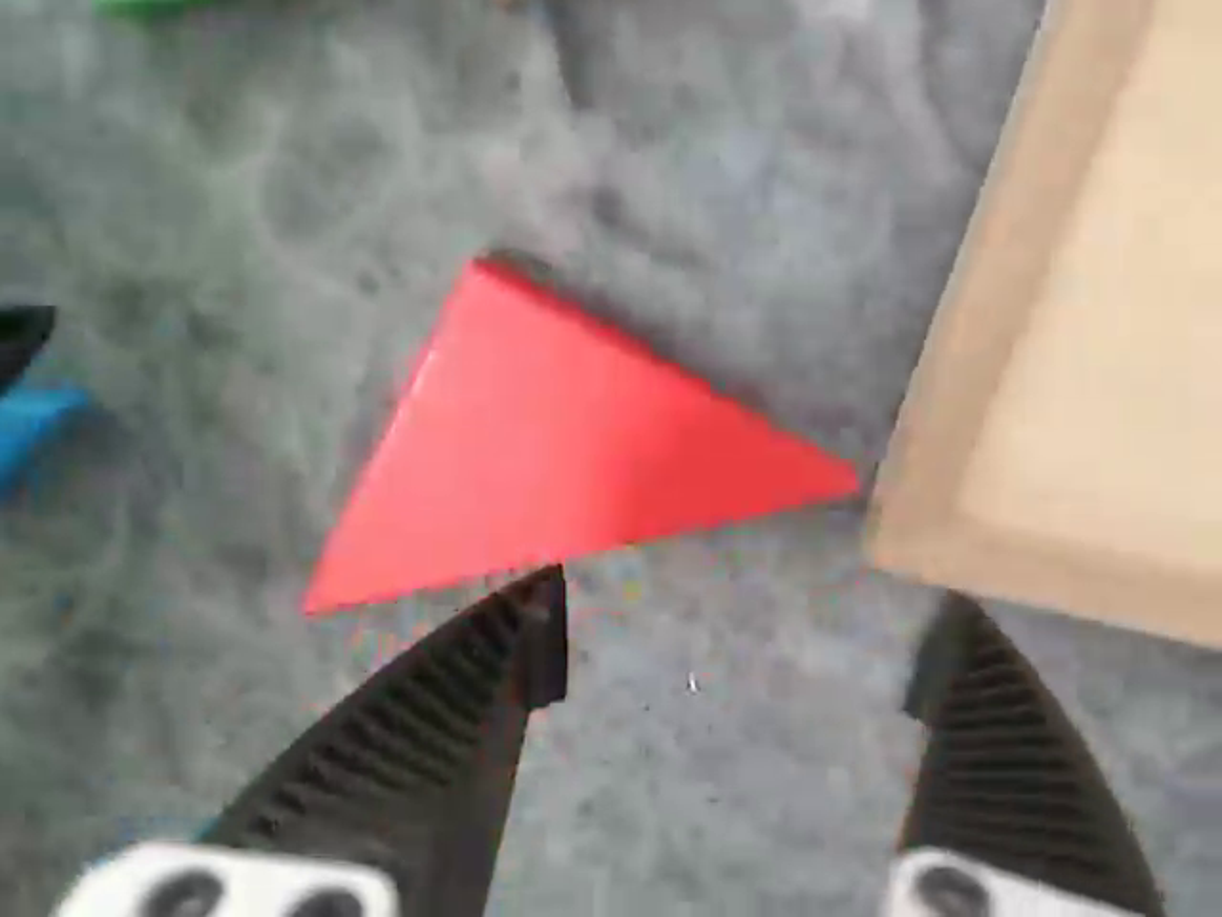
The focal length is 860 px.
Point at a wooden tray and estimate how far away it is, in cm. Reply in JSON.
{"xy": [1054, 467], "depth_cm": 13.8}
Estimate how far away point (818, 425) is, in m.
0.139
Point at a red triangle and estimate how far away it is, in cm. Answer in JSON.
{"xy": [545, 440], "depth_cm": 13.1}
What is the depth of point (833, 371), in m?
0.136
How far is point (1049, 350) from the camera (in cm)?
13.2
